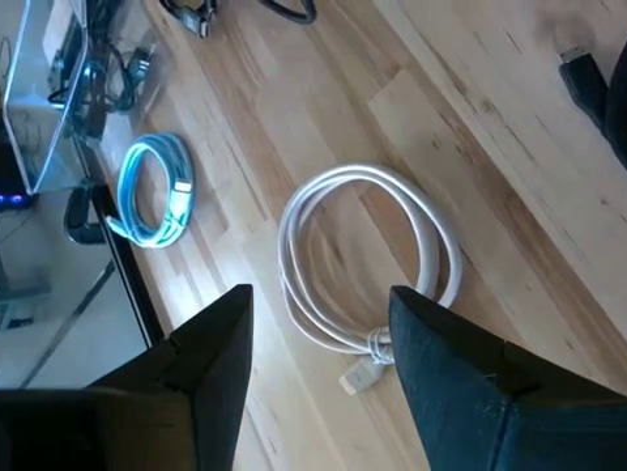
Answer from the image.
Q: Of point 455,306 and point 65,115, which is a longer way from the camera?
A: Of point 455,306 and point 65,115, the more remote from the camera is point 65,115.
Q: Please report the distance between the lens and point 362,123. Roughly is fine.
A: The distance between the lens and point 362,123 is 31 centimetres.
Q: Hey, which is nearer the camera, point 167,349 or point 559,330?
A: Of point 167,349 and point 559,330, nearest the camera position is point 167,349.
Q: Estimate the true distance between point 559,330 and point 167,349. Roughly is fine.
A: Point 167,349 lies at a distance from point 559,330 of about 24 centimetres.
